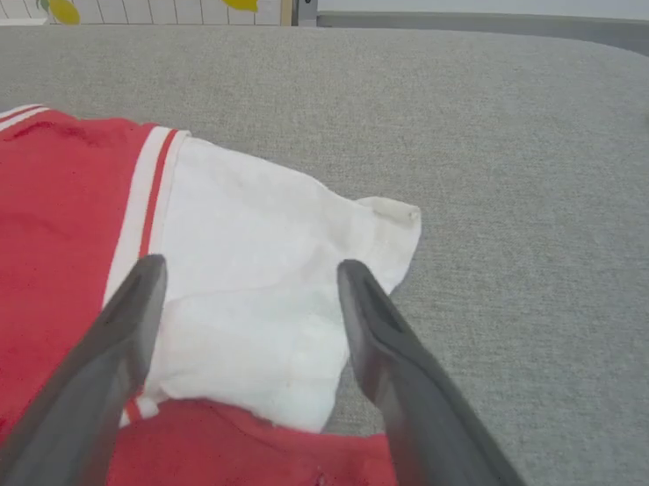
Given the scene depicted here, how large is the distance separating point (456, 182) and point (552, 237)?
0.154ft

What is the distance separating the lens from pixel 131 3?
72.5cm

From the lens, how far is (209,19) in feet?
2.511

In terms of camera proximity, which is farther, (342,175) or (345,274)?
(342,175)

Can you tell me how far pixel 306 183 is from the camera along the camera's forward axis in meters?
0.192

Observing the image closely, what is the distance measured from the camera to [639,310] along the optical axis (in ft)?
0.657

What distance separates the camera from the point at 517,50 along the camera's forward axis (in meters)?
0.333

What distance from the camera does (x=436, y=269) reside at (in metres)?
0.192

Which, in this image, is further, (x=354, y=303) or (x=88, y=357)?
(x=354, y=303)

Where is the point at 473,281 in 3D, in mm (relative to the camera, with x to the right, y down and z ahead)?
(60, 15, 193)

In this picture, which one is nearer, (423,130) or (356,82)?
(423,130)

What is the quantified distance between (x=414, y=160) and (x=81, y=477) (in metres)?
0.207

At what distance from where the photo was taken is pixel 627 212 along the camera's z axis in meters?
0.235

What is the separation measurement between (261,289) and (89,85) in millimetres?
190

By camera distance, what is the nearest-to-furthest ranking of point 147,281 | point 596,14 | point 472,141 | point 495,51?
point 147,281 → point 472,141 → point 495,51 → point 596,14

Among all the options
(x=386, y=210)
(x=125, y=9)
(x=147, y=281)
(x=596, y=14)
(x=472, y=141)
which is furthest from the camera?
(x=596, y=14)

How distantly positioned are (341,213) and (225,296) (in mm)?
63

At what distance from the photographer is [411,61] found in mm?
302

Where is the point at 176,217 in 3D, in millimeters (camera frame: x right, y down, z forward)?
(-62, -11, 177)

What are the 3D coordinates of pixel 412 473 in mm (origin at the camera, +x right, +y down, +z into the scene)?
(13, 36, 73)

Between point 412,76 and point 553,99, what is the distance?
0.084m

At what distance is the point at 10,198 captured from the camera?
0.175m

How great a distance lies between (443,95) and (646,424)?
0.188m
